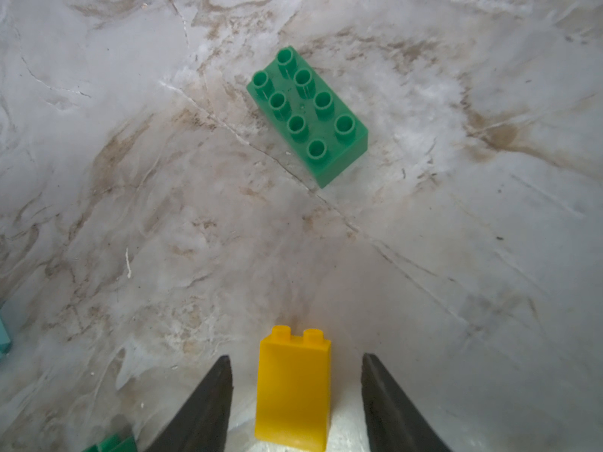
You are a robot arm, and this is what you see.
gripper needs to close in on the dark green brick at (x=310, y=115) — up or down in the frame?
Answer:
Up.
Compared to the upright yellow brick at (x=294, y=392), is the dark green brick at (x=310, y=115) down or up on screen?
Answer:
Up.
